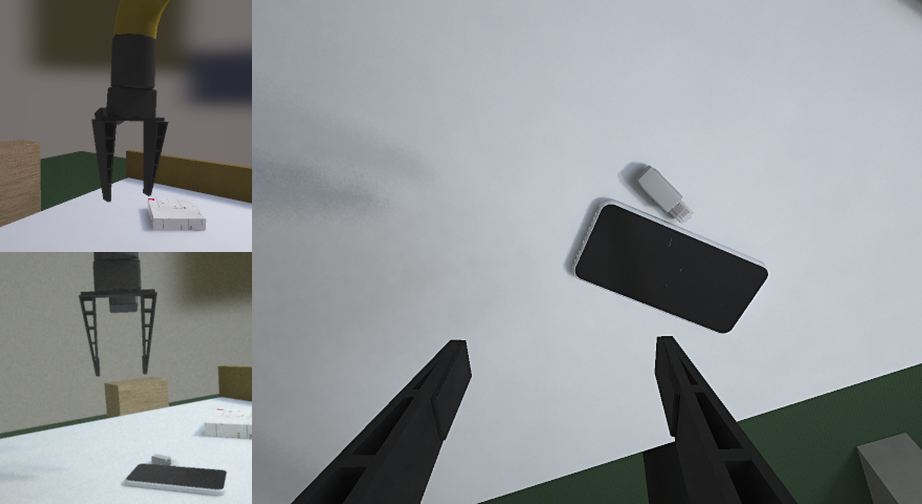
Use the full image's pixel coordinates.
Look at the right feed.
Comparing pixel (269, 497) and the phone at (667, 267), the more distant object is pixel (269, 497).
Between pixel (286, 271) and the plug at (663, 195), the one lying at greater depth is pixel (286, 271).
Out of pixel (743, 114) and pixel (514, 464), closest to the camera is pixel (743, 114).
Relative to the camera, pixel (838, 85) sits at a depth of 0.237 m.
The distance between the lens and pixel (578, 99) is 0.245 m.
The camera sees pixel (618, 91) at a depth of 0.242 m.
